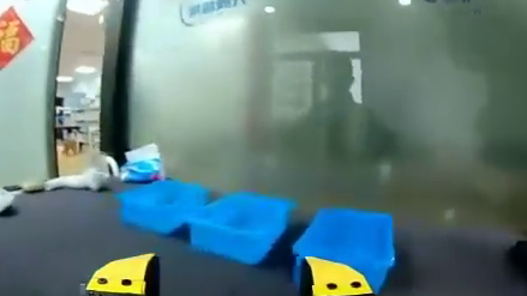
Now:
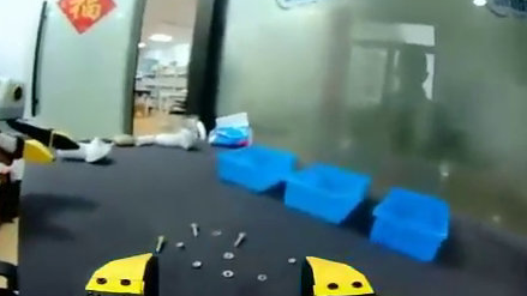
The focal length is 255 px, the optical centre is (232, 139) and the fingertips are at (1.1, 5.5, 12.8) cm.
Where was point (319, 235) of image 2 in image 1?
[236, 279]
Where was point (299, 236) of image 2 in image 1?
[212, 282]
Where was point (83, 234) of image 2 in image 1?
out of view
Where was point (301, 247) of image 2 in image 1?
[217, 294]
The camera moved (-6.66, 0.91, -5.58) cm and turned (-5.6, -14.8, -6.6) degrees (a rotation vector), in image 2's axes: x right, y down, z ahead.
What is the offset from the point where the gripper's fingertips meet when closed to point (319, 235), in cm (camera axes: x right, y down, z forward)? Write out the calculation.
Match in image 1: (236, 279)
Lens distortion: too large to triangulate
Depth ≈ 33.5 cm
Right of the camera ≈ 12.7 cm
Down from the camera ≈ 13.9 cm
From the fingertips = (right, down, depth) - fingertips = (12.7, 13.9, 33.5) - (1.1, 5.5, 12.8) = (11.6, 8.4, 20.7) cm
Is that point where the fingertips would close? no
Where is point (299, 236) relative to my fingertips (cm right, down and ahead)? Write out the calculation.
Match in image 1: (212, 282)
Lens distortion: too large to triangulate
Depth ≈ 33.2 cm
Right of the camera ≈ 9.5 cm
Down from the camera ≈ 13.7 cm
From the fingertips = (right, down, depth) - fingertips = (9.5, 13.7, 33.2) - (1.1, 5.5, 12.8) = (8.4, 8.2, 20.4) cm
Is that point where the fingertips would close? no
